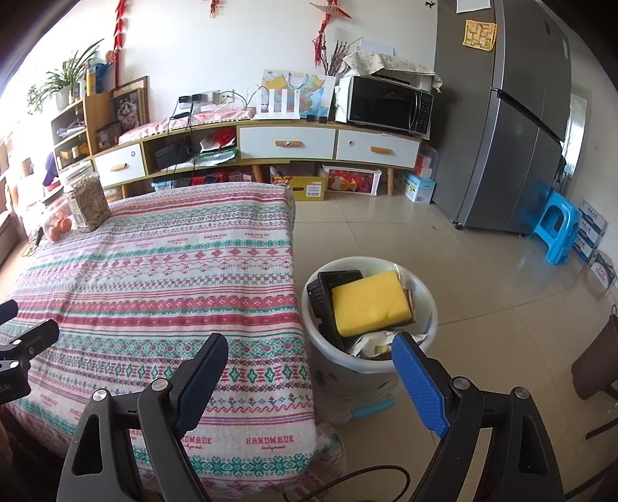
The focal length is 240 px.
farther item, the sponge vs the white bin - The white bin
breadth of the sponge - 8.7 centimeters
